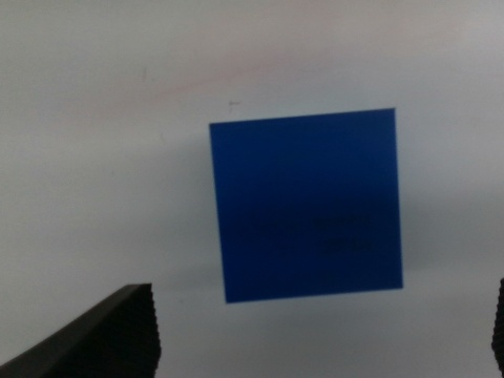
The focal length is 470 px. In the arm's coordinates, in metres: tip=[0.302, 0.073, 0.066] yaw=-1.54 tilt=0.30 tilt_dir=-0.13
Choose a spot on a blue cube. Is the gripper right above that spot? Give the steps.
Blue cube: at (308, 205)
Going straight down, the gripper lands at: (327, 301)
Offset right in the image ≈ -0.005 m
Offset up in the image ≈ 0.028 m
Image right, in the arm's axes = (cos(yaw), sin(yaw)) = (cos(-1.54), sin(-1.54)) = (0.031, -1.000)
Image up, in the arm's axes = (-sin(yaw), cos(yaw)) = (1.000, 0.031)
Move = offset right × image right + offset up × image up = -0.005 × (0.031, -1.000) + 0.028 × (1.000, 0.031) = (0.028, 0.006) m
New position = tip + move = (0.302, 0.073) + (0.028, 0.006) = (0.330, 0.079) m
Length of the move = √(0.028² + 0.006²) = 0.029 m
Lined up (within 0.02 m)? 0.029 ≥ 0.02, so no
